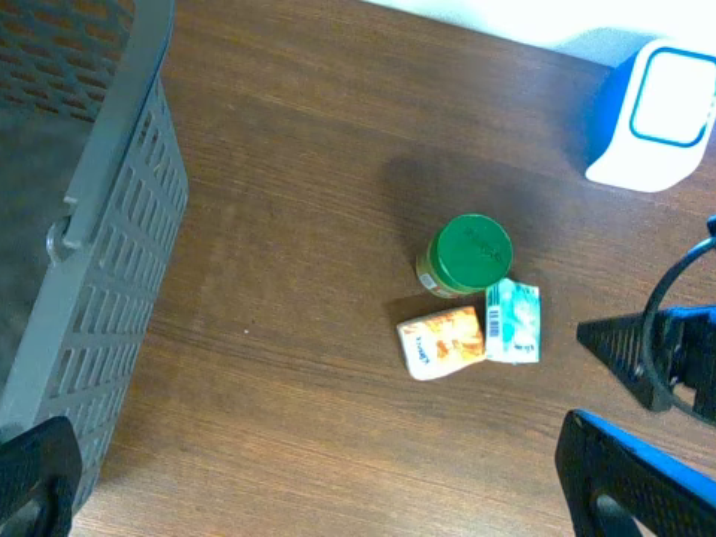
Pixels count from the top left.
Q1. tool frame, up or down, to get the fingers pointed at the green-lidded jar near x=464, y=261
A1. Down

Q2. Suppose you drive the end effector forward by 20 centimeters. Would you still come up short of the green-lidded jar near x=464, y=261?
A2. Yes

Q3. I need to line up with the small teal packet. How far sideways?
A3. 17.8 centimeters to the right

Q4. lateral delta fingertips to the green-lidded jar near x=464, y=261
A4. 12.3 centimeters to the right

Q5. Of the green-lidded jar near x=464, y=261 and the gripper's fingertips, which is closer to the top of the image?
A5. The green-lidded jar near x=464, y=261

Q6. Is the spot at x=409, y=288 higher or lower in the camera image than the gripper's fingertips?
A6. Higher

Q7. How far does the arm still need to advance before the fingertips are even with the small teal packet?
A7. 32.9 centimeters

